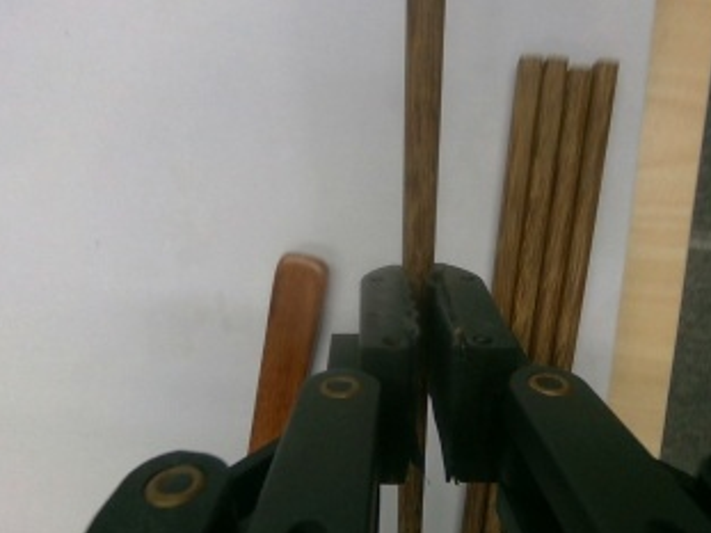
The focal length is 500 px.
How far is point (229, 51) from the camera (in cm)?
15.5
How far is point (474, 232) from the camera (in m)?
0.15
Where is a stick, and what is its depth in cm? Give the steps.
Location: (300, 282)
Edge pixels: (265, 351), (312, 358)
Size in the image = √((312 - 265)² + (358 - 351)²) = 48 px
Physical size ≈ 1.4 cm
Depth = focal length × physical size / size in the image = 500 × 1.4 / 48 = 14.6 cm
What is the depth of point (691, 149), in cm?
16.6
